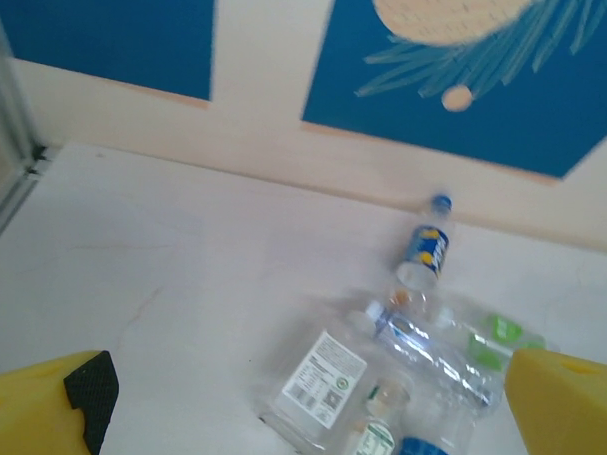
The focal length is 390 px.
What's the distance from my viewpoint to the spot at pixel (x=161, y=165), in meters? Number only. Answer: 0.608
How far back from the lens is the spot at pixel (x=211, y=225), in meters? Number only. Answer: 0.562
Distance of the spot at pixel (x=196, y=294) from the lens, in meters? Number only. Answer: 0.495
